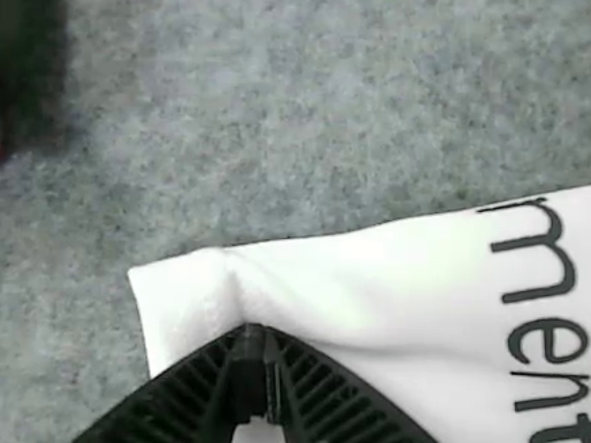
camera depth of pixel (491, 438): 0.112 m
depth of pixel (87, 245): 0.126 m
pixel (68, 315) distance from viewpoint: 0.126 m
pixel (406, 329) depth estimate: 0.116 m
pixel (468, 358) depth (from camera): 0.114 m
real distance pixel (87, 245) to pixel (468, 358): 0.078 m
pixel (45, 420) distance to camera: 0.127 m
